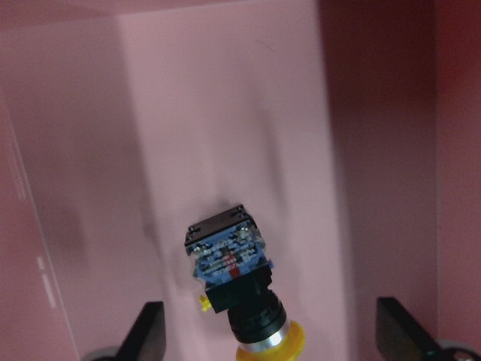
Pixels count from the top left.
Operator: How far are the tips of the gripper jaws from the yellow cap at (293,338)?
Robot: 3.2 cm.
